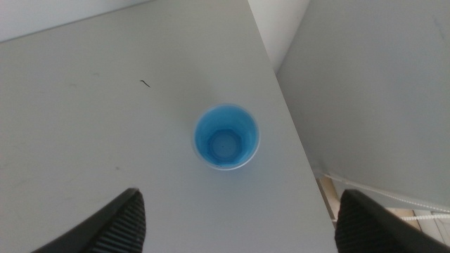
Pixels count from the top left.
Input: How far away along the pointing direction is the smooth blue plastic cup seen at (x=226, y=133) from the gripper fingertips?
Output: 285 mm
